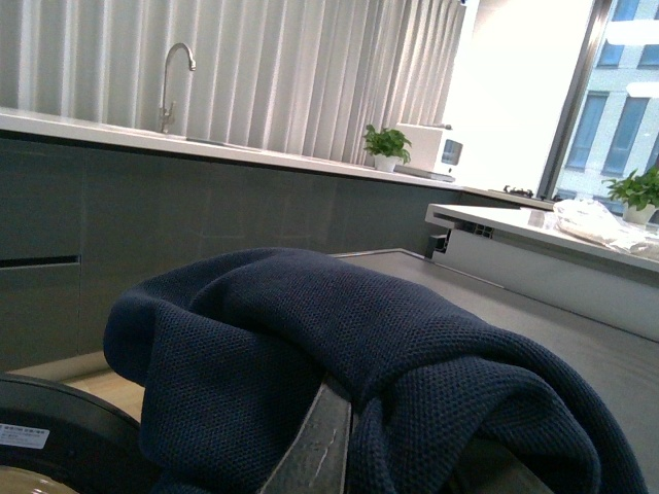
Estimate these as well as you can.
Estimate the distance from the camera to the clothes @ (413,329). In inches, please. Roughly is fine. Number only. 3
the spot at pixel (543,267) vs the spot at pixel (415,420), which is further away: spot at pixel (543,267)
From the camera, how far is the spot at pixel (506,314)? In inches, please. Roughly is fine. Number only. 26
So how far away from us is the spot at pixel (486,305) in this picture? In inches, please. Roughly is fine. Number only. 27
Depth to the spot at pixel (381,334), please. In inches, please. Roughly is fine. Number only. 3
